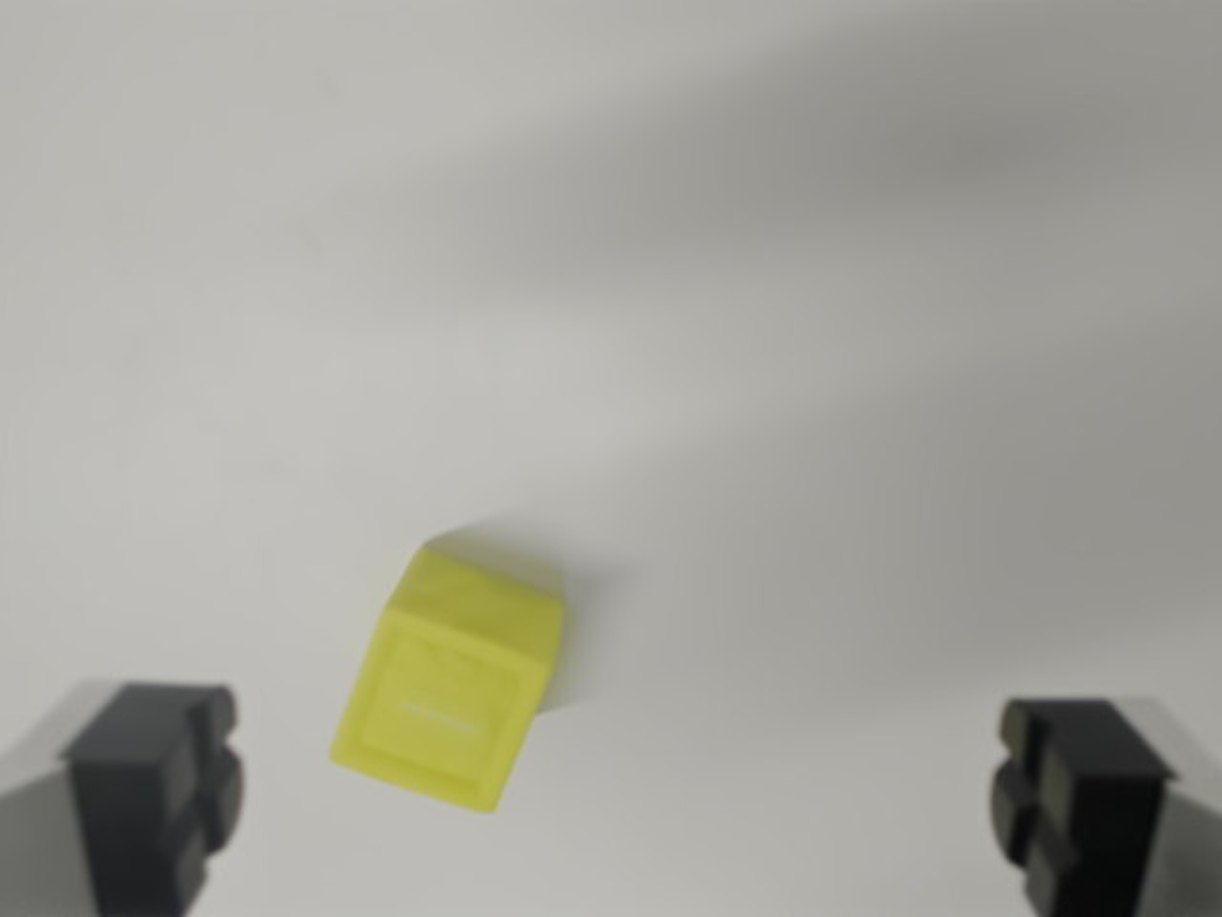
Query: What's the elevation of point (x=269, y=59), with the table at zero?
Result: 0.0 centimeters
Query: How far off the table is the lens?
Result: 32.0 centimeters
